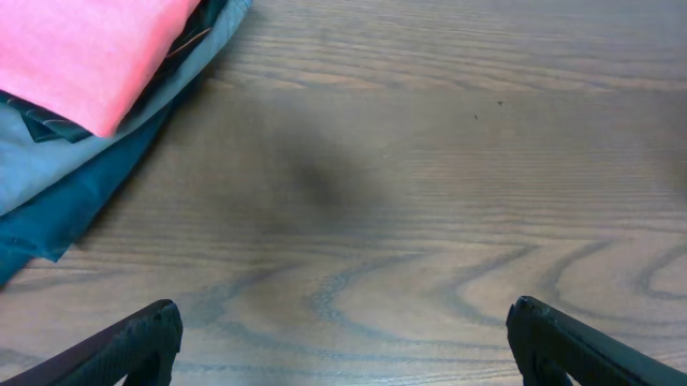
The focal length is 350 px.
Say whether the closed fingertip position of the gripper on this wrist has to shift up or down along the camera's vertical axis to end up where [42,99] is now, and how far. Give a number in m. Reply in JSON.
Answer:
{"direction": "up", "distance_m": 0.088}

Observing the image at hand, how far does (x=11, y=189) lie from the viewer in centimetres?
20.3

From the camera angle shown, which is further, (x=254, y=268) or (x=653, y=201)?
(x=653, y=201)

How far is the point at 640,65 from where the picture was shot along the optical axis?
437 mm

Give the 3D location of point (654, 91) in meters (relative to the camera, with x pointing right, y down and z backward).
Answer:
(0.377, -0.126, -0.423)

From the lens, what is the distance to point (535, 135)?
0.375 metres

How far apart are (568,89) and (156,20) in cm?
42.5

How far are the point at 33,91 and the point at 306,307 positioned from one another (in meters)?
0.226

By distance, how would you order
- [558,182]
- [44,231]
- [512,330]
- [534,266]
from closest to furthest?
[512,330]
[44,231]
[534,266]
[558,182]

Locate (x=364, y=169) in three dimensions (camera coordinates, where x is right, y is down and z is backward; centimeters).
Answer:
(1.7, -2.3, -33.5)

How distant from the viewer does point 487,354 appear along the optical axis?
0.286 m

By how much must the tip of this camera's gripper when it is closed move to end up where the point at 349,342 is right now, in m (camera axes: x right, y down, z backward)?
(0.003, 0.085, -0.182)

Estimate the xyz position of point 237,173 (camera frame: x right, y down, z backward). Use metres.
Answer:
(-0.099, -0.019, -0.318)

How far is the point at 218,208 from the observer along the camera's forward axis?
304 mm

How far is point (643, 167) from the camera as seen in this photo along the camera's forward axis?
37.8 centimetres

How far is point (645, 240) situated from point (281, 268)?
1.172 ft

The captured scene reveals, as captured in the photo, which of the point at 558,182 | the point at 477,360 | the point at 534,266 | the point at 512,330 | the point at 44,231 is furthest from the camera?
the point at 558,182

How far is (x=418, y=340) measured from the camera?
284mm

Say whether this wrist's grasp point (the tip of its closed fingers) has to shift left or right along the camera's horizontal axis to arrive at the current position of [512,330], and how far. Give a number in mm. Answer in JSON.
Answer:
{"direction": "right", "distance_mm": 47}

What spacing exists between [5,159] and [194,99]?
164 mm

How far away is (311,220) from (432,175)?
12.6 cm

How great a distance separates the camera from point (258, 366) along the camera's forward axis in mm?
263

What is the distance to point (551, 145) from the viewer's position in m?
0.373

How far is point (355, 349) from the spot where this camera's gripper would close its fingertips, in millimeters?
201

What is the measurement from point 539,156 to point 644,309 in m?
0.170

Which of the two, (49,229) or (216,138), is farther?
(216,138)

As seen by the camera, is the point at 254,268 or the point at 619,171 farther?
the point at 619,171
